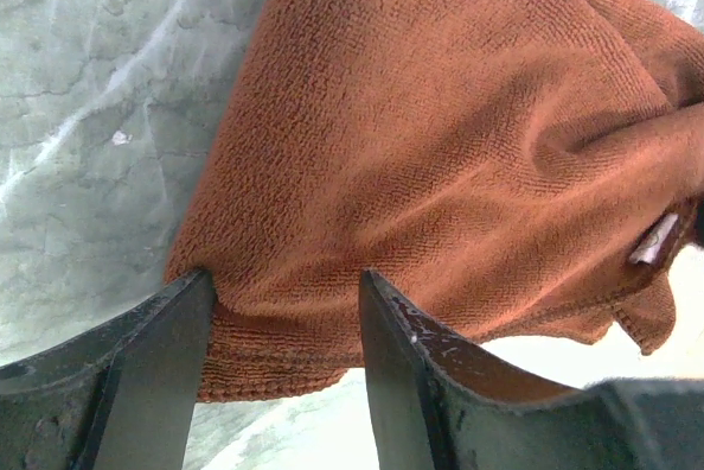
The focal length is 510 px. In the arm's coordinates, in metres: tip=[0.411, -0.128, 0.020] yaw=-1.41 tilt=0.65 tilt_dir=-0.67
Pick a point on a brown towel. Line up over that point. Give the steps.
Brown towel: at (484, 110)
Spot straight below the gripper: (275, 271)
Offset right in the picture ≈ 0.078 m
Offset up in the picture ≈ 0.038 m
Picture right, in the arm's axes = (cos(yaw), sin(yaw)) = (cos(-1.41), sin(-1.41)) = (0.160, -0.987)
Picture up, in the arm's axes = (-sin(yaw), cos(yaw)) = (0.987, 0.160)
Move = offset right × picture right + offset up × picture up = 0.078 × (0.160, -0.987) + 0.038 × (0.987, 0.160) = (0.050, -0.071) m
Target = tip + move = (0.411, -0.128) + (0.050, -0.071) = (0.461, -0.199) m
Length of the move = √(0.050² + (-0.071)²) = 0.087 m
Lined up before moving (within 0.02 m)? 0.087 ≥ 0.02, so no
